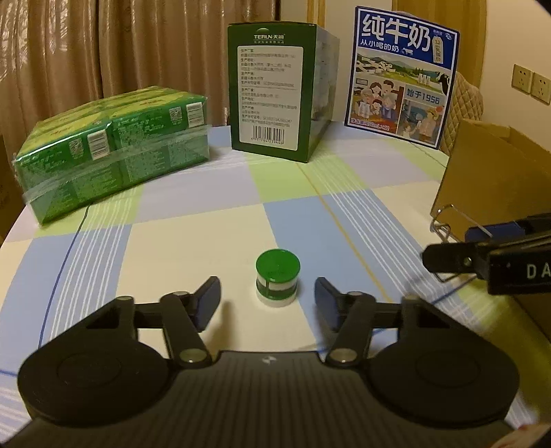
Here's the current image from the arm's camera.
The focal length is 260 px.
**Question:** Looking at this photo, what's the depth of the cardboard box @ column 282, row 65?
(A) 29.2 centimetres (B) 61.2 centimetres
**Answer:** A

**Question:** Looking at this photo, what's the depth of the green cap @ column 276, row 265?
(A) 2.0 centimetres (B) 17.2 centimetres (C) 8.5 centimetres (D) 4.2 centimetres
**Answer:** B

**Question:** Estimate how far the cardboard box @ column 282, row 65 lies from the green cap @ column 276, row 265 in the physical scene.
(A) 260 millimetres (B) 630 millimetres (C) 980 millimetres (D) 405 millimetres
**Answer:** A

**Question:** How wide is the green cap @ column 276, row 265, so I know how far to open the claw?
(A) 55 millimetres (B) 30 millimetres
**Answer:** B

